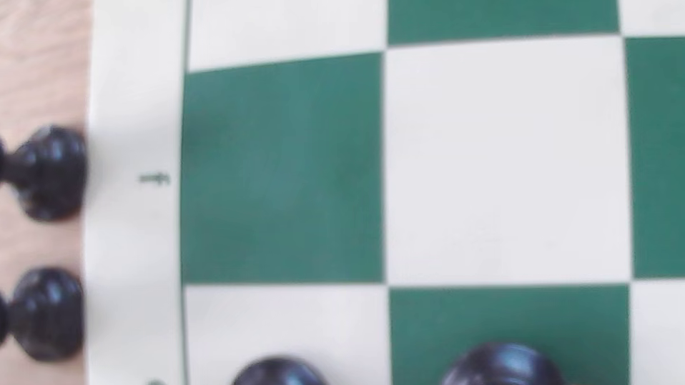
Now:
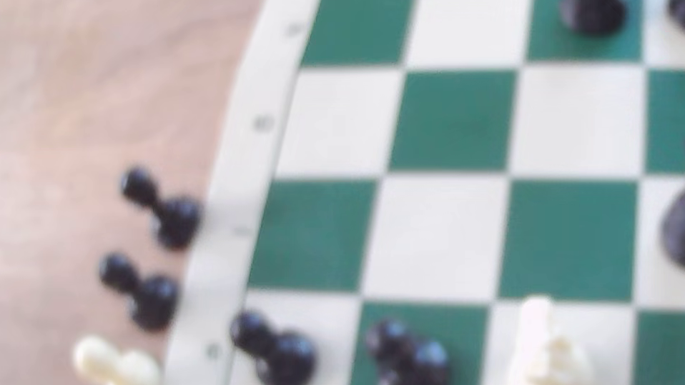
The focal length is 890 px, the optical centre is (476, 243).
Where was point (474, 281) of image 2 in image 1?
[592, 238]
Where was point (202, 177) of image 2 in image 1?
[77, 86]
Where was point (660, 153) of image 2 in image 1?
out of view
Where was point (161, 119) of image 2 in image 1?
out of view
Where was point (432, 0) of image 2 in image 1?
out of view
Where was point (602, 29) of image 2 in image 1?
out of view
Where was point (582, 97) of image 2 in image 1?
out of view
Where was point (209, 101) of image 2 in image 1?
out of view
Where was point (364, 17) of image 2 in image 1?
out of view
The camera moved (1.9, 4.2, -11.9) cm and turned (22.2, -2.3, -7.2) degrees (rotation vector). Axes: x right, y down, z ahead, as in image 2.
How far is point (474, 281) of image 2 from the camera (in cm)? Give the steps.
Match in image 1: (592, 238)
Lens distortion: small
Corrected for the turn = (592, 238) rotated by (-22.2, 2.3, 7.2) degrees = (616, 620)
Parallax in y = 620 - 281 = 339 px
Pixels from centre = 620 - 243 = 377 px
Depth = (focal length × move down - pixels from centre × move ahead) / parallax = (890 × 4.2 - 377 × (-11.9)) / 339 = (3738 - (-4486.3)) / 339 = 8224.3 / 339 = 24.3 cm
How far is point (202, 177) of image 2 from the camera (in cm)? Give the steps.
Match in image 1: (77, 86)
Lens distortion: too large to triangulate
Depth by eye ≈ 27.6 cm
